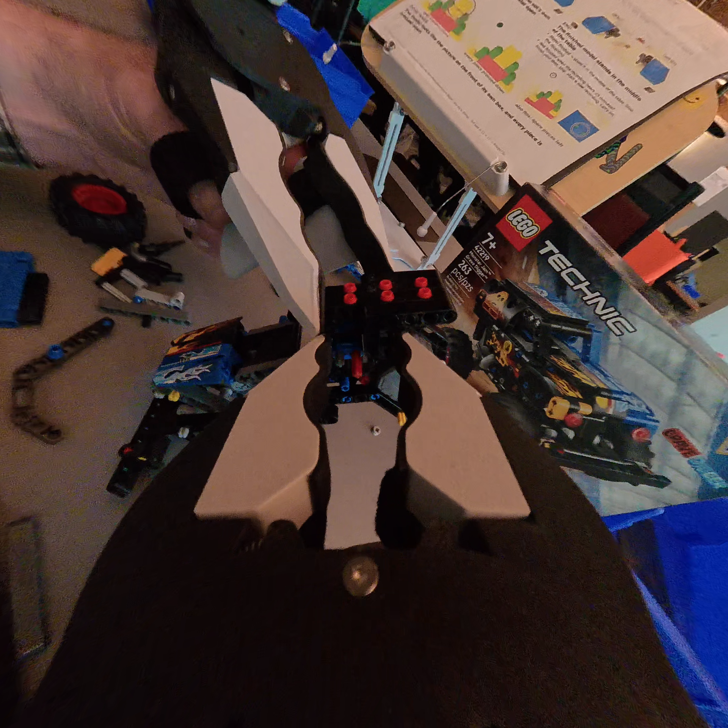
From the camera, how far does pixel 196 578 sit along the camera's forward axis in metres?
0.049

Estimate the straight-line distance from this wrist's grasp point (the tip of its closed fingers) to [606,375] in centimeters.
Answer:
20.4

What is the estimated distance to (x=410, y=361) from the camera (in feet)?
0.364

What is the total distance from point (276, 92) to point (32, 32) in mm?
114

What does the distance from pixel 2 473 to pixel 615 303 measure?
37.2cm

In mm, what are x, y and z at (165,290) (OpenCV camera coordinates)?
(-158, -59, 243)

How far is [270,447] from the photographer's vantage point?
7.6 centimetres

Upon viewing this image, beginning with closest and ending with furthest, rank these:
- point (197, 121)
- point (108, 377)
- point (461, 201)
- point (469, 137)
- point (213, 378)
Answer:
point (197, 121)
point (213, 378)
point (108, 377)
point (469, 137)
point (461, 201)

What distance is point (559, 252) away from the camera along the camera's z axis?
0.229m

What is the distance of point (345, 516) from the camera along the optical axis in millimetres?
219

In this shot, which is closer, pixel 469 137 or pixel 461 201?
pixel 469 137

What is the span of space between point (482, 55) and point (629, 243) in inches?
41.35

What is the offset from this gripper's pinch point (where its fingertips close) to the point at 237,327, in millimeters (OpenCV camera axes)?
(-70, -5, 15)

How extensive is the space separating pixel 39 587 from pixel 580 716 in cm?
20.2

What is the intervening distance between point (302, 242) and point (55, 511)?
0.580ft

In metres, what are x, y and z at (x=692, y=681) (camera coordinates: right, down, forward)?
(0.263, 0.254, 0.244)

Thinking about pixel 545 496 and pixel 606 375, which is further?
pixel 606 375

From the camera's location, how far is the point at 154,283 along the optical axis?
0.238 metres

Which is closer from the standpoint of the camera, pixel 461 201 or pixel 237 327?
pixel 237 327

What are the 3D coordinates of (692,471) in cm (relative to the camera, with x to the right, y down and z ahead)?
(23.5, 7.7, 21.9)

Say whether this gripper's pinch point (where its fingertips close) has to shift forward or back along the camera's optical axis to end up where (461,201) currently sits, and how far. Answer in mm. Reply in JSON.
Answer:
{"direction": "forward", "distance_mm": 198}

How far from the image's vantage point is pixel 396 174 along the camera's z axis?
2.198ft

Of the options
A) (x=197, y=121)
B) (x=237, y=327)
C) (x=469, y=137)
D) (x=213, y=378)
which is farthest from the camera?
(x=469, y=137)

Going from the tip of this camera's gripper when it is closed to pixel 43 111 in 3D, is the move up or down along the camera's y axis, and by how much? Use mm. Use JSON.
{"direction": "up", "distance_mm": 110}

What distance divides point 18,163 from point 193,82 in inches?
5.86

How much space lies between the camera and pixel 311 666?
1.59 inches

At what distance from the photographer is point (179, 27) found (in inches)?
4.48
